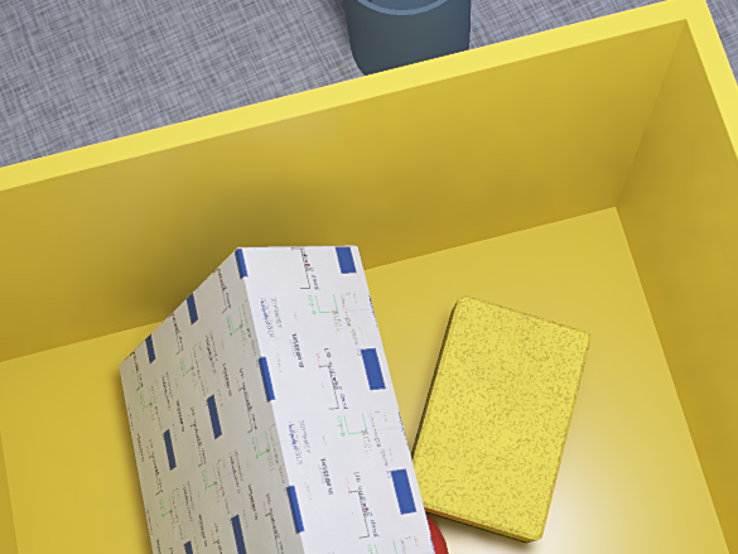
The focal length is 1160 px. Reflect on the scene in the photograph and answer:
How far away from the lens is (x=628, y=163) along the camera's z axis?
622 mm

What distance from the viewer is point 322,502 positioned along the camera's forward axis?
1.597ft

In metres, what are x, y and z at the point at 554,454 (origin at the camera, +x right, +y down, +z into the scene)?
(0.094, 0.091, 0.588)

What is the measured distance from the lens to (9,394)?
676 millimetres

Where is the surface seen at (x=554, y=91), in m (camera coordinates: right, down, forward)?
(0.082, -0.082, 0.515)

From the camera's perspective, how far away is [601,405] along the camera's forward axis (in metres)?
0.650

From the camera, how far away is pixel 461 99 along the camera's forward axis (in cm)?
49.9

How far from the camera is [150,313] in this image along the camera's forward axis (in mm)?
666

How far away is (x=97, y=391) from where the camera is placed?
2.209 ft

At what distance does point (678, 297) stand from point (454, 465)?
0.144 metres

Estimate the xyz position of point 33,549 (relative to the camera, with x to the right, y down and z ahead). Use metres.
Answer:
(-0.188, 0.153, 0.648)

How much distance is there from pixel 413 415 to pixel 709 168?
236 millimetres

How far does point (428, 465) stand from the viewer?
0.582 m

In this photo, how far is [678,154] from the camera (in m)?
0.536
